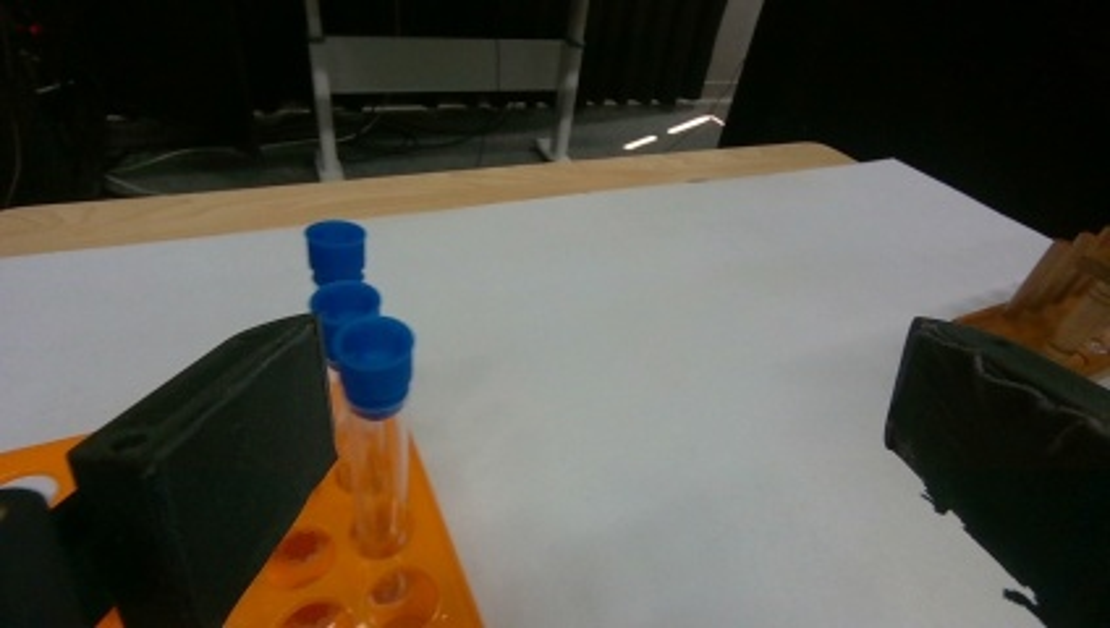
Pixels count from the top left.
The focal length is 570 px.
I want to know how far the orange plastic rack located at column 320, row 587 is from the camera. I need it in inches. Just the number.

6.0

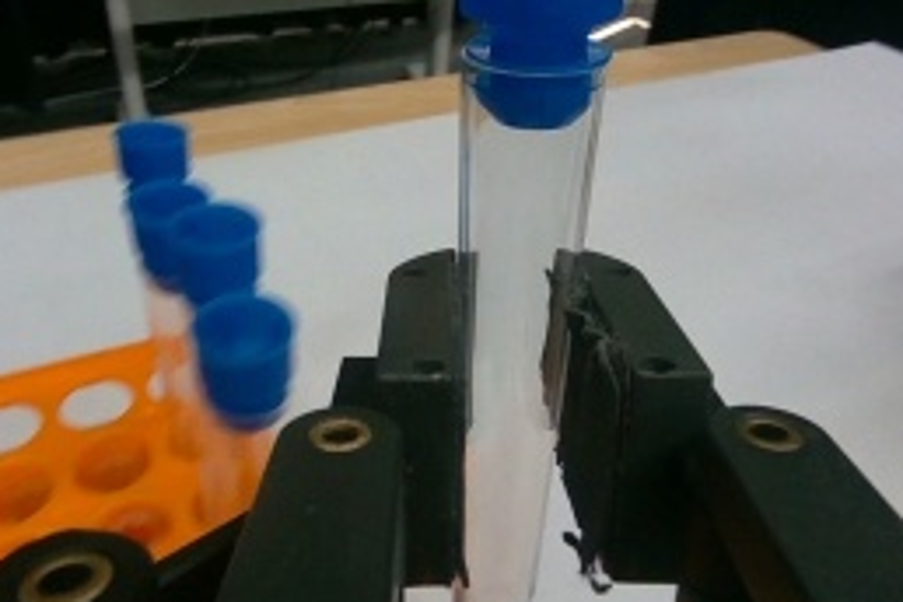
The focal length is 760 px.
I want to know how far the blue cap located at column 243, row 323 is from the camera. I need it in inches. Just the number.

4.7

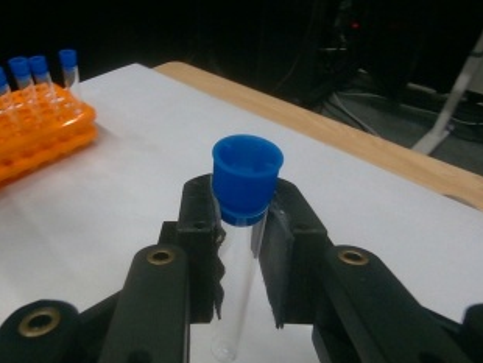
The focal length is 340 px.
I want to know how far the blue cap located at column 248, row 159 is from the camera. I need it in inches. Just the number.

2.9

